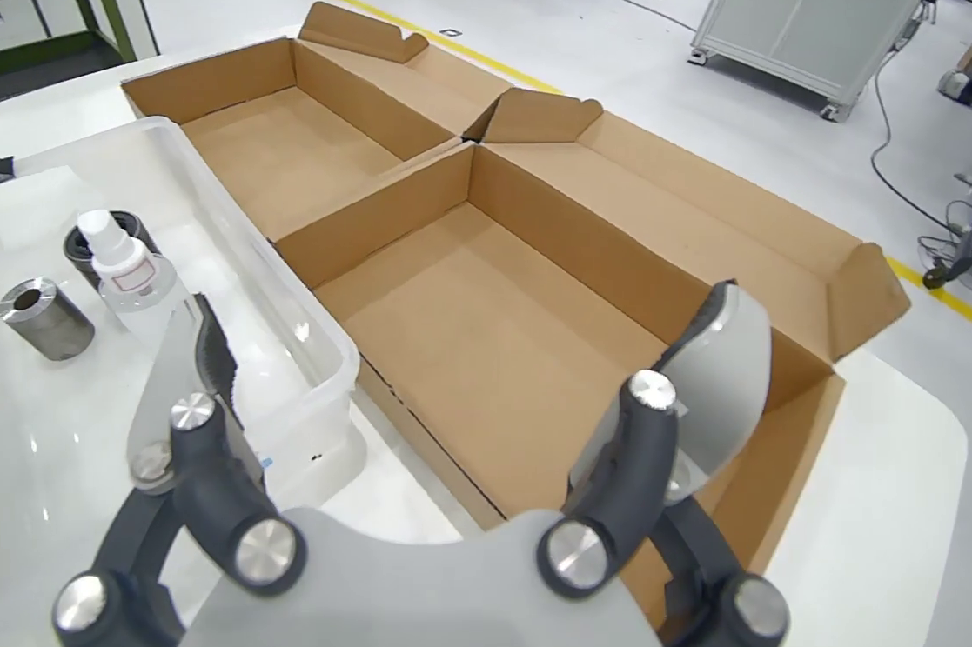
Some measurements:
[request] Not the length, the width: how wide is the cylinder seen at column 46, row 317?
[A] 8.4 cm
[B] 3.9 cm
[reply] [B]
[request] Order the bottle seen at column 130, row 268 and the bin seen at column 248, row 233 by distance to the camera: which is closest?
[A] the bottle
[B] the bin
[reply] [A]
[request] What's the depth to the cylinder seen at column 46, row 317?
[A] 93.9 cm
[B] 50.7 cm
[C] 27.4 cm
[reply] [C]
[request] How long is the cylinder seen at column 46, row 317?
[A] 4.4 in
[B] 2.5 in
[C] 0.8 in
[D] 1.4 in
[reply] [B]
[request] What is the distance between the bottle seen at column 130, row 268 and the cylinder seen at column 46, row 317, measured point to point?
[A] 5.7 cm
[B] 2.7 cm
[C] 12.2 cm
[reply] [C]
